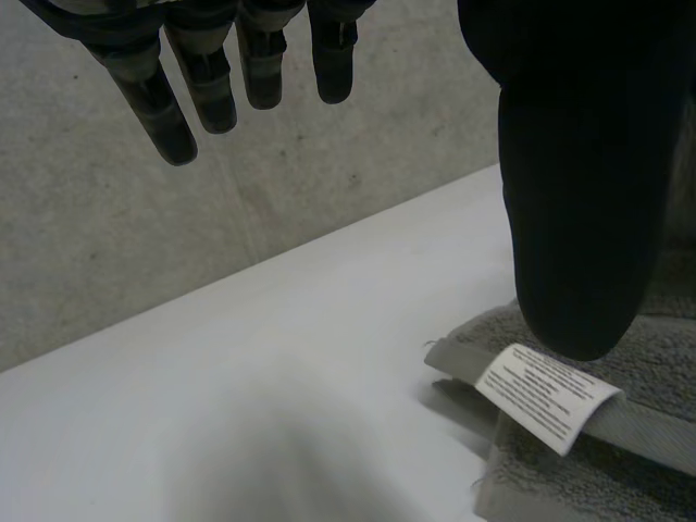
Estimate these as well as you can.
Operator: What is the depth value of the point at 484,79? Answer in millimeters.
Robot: 858 mm
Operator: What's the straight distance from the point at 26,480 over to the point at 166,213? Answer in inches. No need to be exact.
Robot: 14 in
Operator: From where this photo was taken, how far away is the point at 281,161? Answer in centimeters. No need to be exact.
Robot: 68 cm
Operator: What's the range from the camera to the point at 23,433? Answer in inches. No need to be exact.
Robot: 16 in
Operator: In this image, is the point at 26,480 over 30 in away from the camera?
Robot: no
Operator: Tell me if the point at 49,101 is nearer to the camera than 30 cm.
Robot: no
